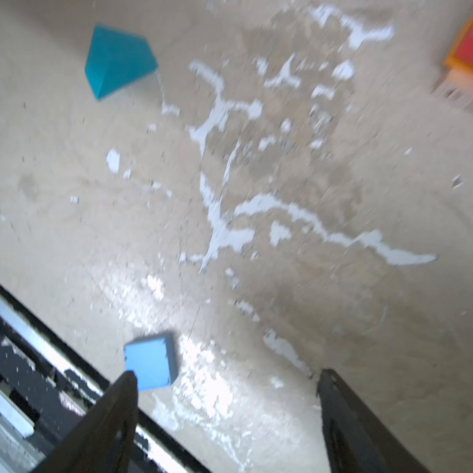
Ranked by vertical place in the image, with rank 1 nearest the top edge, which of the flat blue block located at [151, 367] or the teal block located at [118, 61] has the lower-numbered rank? the teal block
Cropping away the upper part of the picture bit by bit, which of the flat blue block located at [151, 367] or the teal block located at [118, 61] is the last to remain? the flat blue block
